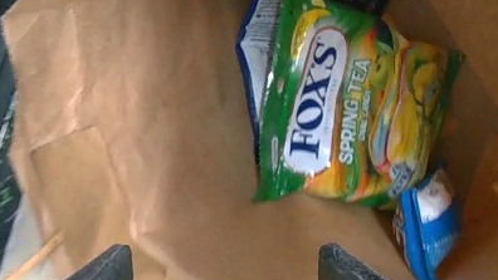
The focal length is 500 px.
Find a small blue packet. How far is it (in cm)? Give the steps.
Position in the image: (429, 226)
Opposite edges: (400, 243), (459, 217)
Apparent size = sqrt((459 - 400)**2 + (243 - 217)**2) = 64 px
Physical size ~ 4.3 cm
Distance from the camera = focal length * physical size / apparent size = 500 * 4.3 / 64 = 33.6 cm
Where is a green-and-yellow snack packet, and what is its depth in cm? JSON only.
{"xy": [354, 108], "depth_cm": 33.4}
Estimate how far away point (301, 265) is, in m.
0.30
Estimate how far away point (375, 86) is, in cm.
33.9
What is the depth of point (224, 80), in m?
0.32
